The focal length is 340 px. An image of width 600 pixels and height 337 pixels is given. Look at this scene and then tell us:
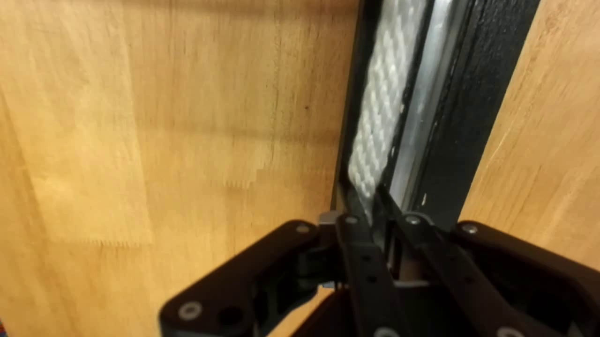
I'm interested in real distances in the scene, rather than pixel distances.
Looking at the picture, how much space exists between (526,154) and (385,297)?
200 mm

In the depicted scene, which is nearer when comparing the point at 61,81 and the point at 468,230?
the point at 468,230

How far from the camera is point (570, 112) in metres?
0.213

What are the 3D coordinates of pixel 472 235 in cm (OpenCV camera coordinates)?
(5.8, 2.2, 11.6)

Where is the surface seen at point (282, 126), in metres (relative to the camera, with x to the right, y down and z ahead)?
(-0.012, -0.028, 0.219)

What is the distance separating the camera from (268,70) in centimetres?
20.1

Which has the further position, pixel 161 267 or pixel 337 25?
pixel 161 267

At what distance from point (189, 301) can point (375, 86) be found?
10.8 centimetres

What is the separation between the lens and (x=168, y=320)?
79mm

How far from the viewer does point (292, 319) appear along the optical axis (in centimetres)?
11.5

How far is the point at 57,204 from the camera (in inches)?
9.73

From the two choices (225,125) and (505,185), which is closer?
(225,125)

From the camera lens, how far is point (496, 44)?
0.461 ft

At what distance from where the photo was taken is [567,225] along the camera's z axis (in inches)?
10.10

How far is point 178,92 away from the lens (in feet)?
0.680

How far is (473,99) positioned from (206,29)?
0.141 m

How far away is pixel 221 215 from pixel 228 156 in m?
0.050
